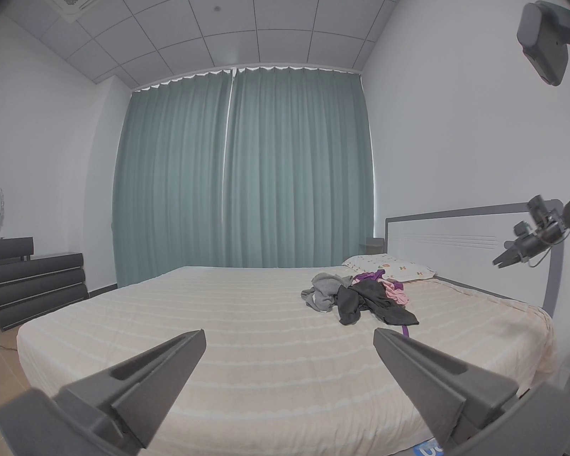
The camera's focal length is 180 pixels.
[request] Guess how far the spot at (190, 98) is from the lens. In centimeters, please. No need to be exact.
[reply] 198
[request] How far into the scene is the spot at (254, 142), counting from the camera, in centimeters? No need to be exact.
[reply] 198
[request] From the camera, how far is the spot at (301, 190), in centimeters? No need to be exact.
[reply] 199
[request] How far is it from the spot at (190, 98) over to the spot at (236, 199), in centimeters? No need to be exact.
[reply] 156
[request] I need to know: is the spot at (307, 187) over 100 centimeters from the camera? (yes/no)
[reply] Yes
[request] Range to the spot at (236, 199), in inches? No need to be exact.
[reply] 77
